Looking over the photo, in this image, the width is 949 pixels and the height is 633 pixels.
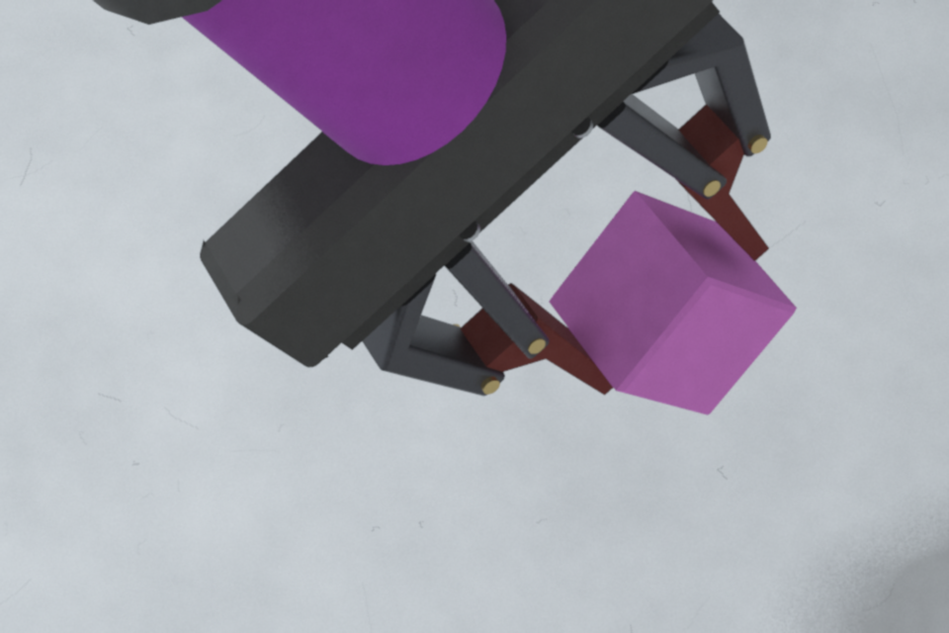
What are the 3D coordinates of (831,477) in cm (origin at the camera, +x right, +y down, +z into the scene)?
(12.4, 5.6, 67.0)

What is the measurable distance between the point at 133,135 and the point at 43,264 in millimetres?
64

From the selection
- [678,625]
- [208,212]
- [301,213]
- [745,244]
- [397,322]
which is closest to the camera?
[301,213]

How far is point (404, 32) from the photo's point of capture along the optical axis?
0.37 metres

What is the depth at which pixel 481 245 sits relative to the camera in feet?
2.35

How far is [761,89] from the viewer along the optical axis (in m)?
0.75

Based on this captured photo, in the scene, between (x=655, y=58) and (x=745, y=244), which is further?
(x=745, y=244)

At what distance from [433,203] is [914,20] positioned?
0.40m

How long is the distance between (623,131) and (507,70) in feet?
0.14

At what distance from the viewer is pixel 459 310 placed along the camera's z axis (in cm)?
70.4

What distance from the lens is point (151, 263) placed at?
71.6 centimetres

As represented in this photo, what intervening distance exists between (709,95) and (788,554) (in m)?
0.24

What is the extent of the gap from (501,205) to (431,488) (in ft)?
0.83

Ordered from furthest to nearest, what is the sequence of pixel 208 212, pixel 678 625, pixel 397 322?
pixel 208 212
pixel 678 625
pixel 397 322

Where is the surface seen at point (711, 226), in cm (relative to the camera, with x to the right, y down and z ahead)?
(6.3, -2.4, 51.2)

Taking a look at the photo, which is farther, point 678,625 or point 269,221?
point 678,625

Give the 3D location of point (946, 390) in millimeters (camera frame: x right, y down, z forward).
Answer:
(167, 26, 685)

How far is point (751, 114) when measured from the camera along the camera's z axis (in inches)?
17.84

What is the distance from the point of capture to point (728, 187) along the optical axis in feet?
1.54

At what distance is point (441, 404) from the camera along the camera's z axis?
68.6 cm

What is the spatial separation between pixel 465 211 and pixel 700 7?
67 millimetres

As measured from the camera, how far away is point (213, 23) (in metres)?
0.36

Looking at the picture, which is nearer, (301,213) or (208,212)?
(301,213)
